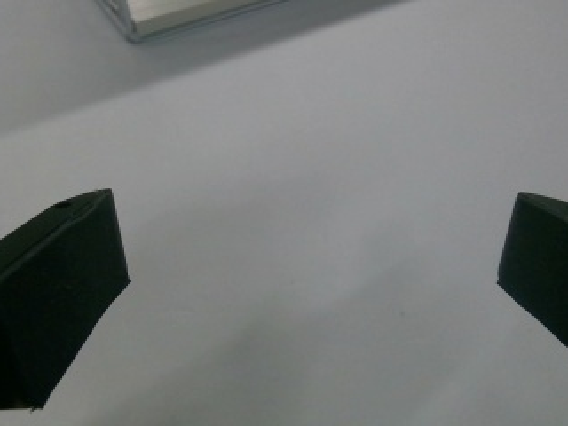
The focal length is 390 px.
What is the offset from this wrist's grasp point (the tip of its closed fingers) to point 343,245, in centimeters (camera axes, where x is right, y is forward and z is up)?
(1.5, 5.0, -1.2)

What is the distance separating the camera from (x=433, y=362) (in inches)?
5.29

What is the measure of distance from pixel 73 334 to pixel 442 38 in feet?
0.920

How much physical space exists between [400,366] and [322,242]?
2.20 inches

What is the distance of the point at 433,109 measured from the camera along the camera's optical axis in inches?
8.54

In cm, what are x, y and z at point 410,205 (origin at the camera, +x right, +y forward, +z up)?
(5.8, 17.6, 0.4)

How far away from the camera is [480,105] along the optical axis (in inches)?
8.68

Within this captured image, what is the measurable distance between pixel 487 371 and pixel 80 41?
0.283 metres

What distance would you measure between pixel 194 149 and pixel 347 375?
125 millimetres

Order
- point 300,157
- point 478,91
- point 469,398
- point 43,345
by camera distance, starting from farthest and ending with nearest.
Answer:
point 478,91, point 300,157, point 469,398, point 43,345

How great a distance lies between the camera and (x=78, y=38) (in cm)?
24.7

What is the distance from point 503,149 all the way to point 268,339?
156 mm

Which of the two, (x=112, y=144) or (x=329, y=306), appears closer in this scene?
(x=329, y=306)

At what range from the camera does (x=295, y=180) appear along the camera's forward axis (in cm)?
18.2

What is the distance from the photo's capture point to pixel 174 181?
18.0 centimetres

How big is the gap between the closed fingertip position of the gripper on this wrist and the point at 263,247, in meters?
0.053

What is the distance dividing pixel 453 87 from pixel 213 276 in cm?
18.1

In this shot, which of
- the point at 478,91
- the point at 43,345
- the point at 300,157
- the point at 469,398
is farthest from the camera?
the point at 478,91

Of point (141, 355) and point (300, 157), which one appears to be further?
point (300, 157)

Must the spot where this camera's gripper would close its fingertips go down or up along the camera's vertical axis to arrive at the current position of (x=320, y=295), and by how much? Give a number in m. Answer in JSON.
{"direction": "down", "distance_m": 0.030}

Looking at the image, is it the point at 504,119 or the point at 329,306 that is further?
the point at 504,119

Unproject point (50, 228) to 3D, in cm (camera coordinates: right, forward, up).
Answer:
(-4.3, 7.0, -0.3)

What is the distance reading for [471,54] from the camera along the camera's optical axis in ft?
0.825

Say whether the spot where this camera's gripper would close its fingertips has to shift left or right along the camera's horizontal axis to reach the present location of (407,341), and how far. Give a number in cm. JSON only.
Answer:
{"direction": "right", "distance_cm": 3.4}

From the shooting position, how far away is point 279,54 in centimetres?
24.5

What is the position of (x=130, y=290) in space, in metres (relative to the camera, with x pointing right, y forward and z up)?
(-0.059, 0.147, -0.030)

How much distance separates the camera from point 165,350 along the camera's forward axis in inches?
5.27
